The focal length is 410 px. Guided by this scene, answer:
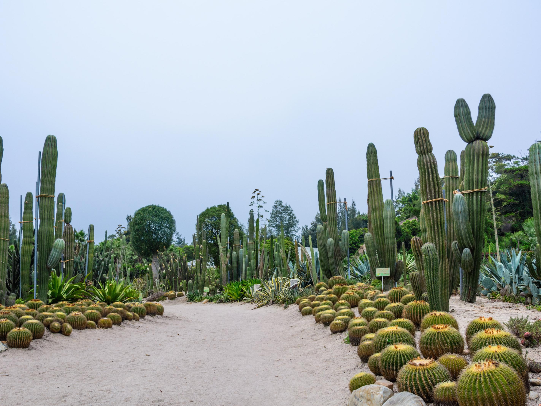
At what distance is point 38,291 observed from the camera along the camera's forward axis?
9.74m

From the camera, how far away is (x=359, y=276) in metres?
13.2

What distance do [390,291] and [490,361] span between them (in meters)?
4.06

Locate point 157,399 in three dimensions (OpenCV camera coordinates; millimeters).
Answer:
(-1249, 2162, 4516)

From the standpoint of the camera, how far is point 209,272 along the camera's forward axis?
19.4 m

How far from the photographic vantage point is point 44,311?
817 centimetres

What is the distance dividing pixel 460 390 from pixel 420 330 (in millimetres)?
2256

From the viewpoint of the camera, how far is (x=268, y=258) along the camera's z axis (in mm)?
17531

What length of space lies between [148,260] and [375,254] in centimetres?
2407

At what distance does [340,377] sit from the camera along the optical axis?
16.8ft

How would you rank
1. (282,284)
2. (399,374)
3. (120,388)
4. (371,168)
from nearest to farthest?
1. (399,374)
2. (120,388)
3. (371,168)
4. (282,284)

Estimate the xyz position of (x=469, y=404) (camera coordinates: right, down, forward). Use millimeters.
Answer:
(1529, 1543, 3148)

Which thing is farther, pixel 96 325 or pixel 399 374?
pixel 96 325

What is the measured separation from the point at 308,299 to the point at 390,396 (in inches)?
263

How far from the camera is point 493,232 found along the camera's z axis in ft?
97.0

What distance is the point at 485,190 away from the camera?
755 cm

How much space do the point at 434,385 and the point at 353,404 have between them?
31.2 inches

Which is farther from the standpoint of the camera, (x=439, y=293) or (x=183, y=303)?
(x=183, y=303)

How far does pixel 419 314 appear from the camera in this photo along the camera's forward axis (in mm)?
5945

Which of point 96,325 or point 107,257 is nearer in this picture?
point 96,325

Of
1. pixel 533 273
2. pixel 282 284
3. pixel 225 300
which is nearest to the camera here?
pixel 533 273

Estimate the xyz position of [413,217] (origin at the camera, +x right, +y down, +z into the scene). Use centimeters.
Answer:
(1421, 141, 4062)

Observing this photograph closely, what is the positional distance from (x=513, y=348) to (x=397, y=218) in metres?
38.3
